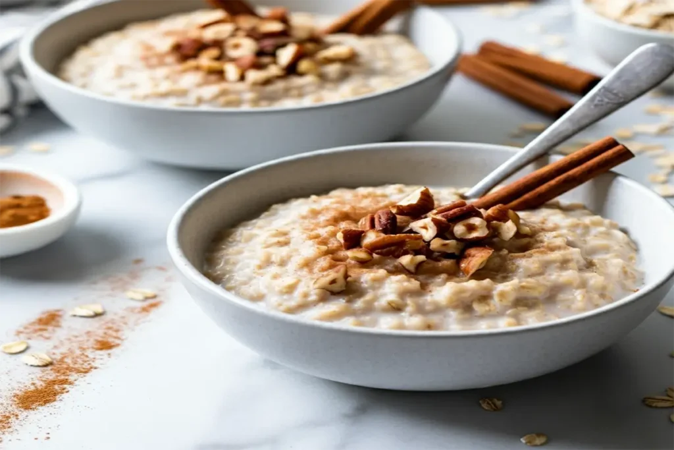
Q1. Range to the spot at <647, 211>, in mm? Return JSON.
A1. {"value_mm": 489}

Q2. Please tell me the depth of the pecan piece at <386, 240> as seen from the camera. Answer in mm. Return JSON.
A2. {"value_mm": 455}

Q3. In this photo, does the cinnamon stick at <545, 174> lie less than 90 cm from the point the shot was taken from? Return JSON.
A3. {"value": true}

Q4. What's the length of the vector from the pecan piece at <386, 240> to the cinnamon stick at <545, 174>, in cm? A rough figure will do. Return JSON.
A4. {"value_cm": 8}

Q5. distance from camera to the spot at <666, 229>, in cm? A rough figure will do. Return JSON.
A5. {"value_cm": 48}

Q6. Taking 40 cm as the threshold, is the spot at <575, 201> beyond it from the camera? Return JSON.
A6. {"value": true}

